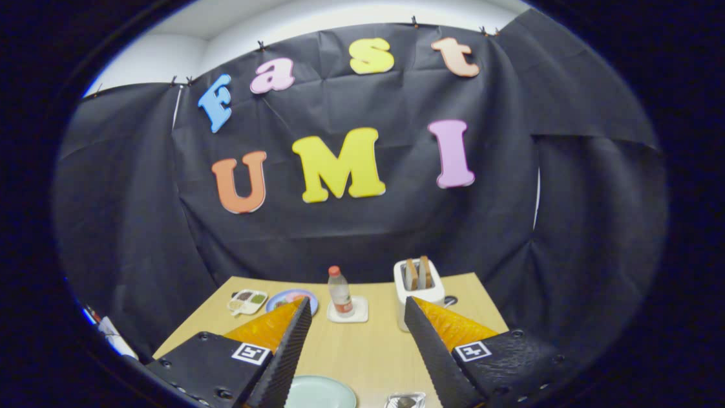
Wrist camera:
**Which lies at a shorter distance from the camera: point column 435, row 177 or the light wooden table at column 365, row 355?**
The light wooden table at column 365, row 355, by the look of it.

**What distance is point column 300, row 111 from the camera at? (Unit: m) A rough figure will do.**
0.76 m, roughly.

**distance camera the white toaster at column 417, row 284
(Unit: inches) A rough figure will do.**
The camera is 19 in from the white toaster at column 417, row 284.

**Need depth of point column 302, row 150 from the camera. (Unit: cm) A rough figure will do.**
Depth: 80 cm.

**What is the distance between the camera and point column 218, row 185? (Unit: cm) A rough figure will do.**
Somewhere near 84 cm.

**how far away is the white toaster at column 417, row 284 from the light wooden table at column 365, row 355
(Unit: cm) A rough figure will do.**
Somewhere around 26 cm.

